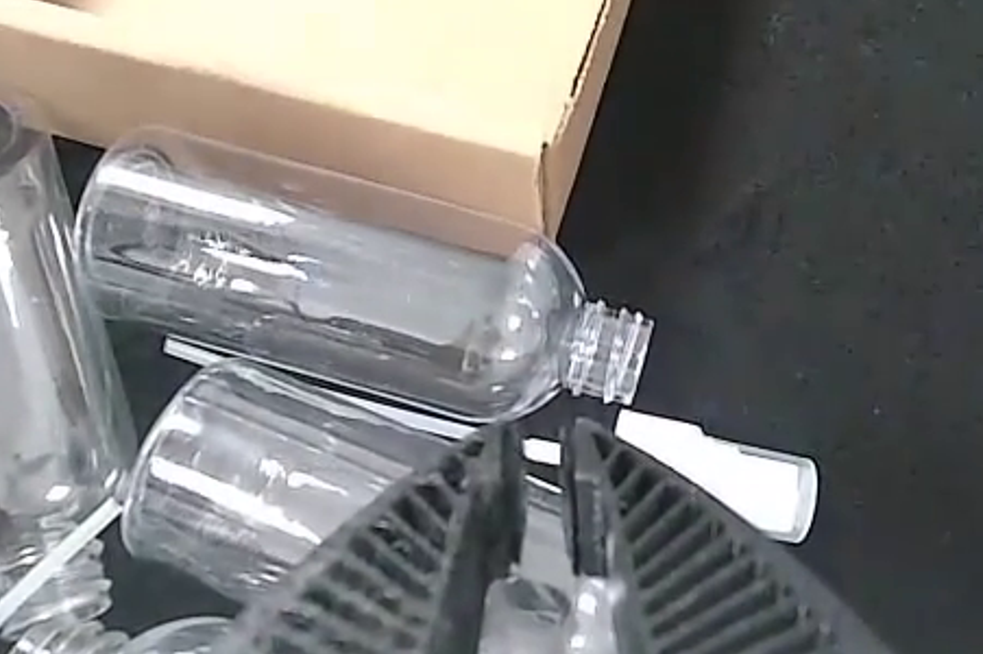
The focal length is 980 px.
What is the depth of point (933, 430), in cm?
21.7
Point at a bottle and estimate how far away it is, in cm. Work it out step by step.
Position in the image: (297, 267)
Edge pixels: (80, 203), (641, 368)
Apparent span = sqrt((641 - 80)^2 + (368 - 203)^2) = 585 px
Actual span: about 10.7 cm
Depth = focal length * actual span / apparent span = 980 * 10.7 / 585 = 17.9 cm
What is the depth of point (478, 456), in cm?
12.6
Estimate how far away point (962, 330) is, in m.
0.226
